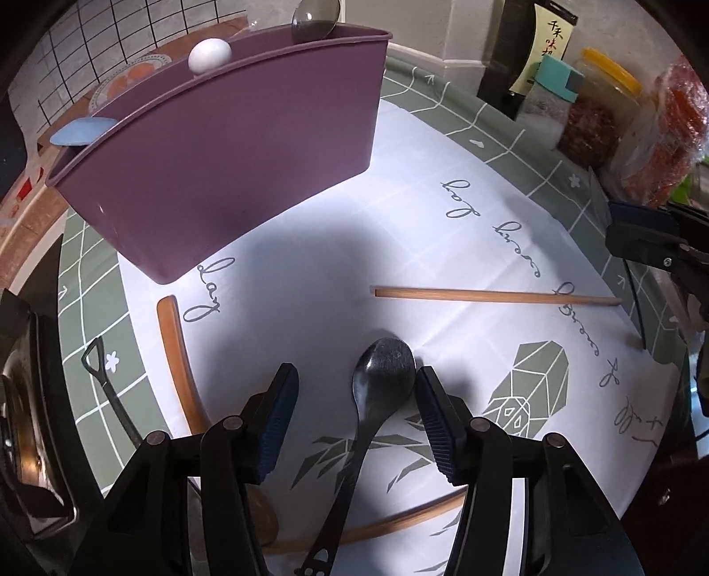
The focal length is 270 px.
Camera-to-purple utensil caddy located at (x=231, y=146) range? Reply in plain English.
I'd say 10.5cm.

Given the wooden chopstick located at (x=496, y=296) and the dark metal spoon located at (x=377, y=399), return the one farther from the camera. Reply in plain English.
That would be the wooden chopstick.

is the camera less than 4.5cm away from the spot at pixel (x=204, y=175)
No.

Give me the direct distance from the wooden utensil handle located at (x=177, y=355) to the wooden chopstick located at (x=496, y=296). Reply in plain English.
I get 18.6cm.

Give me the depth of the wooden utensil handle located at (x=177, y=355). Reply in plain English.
It's 12.6cm away.

